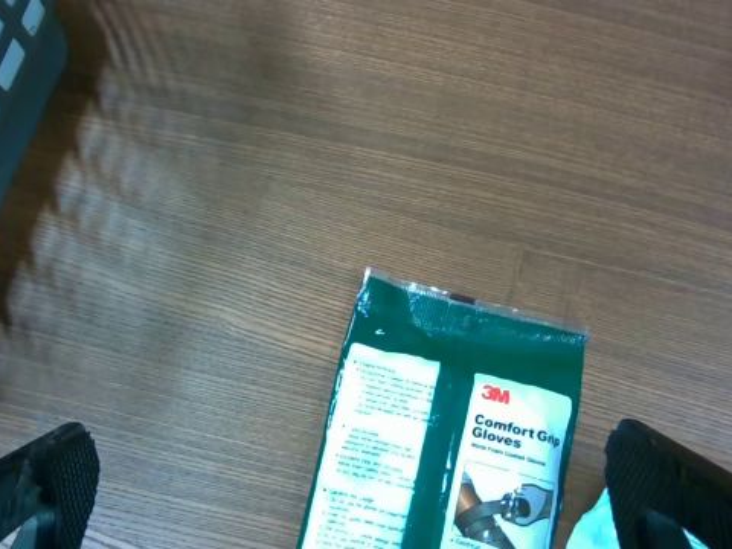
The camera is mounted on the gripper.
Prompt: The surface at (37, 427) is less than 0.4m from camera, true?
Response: yes

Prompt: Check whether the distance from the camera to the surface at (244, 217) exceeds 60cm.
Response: no

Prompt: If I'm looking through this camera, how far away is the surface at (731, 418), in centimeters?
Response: 29.2cm

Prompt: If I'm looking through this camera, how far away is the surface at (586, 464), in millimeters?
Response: 281mm

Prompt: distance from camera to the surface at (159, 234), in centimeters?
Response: 29.9cm

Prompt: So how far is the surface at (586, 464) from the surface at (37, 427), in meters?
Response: 0.309m

